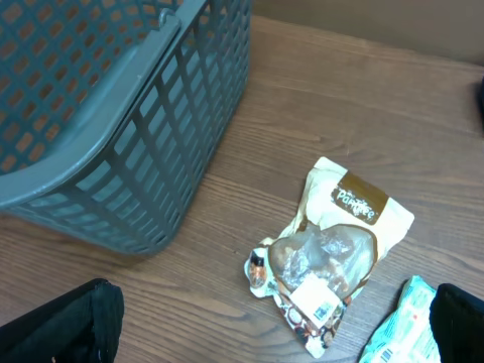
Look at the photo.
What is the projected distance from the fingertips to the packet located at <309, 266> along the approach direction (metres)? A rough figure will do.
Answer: 0.23
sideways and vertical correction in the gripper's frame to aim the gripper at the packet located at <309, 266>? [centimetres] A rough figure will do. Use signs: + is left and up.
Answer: (-4, -19)
